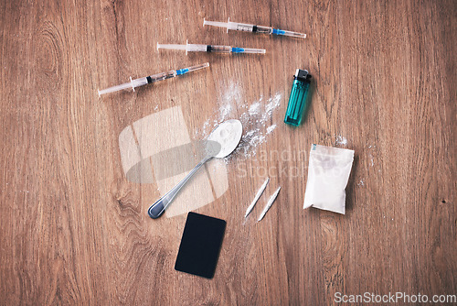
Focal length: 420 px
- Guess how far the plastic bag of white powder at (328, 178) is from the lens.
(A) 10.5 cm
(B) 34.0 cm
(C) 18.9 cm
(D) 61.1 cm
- (D)
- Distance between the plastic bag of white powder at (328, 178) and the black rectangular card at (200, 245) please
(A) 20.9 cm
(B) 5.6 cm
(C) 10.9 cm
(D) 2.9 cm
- (A)
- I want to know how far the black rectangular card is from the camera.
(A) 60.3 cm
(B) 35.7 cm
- (A)
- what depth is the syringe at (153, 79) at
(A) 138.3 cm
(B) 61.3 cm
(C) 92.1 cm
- (B)
